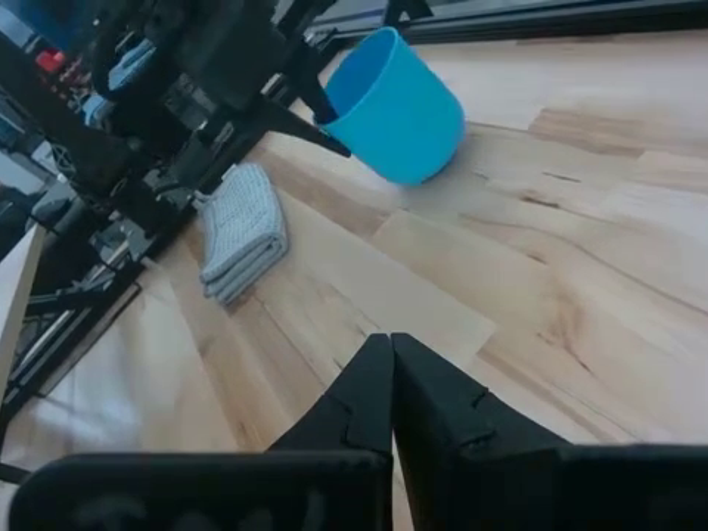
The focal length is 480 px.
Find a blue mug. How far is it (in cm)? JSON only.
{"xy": [400, 127], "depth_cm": 33.4}
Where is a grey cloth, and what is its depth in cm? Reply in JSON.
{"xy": [242, 216], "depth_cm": 53.0}
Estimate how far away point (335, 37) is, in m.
0.700
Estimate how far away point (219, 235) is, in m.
0.544
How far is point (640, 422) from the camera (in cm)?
19.7
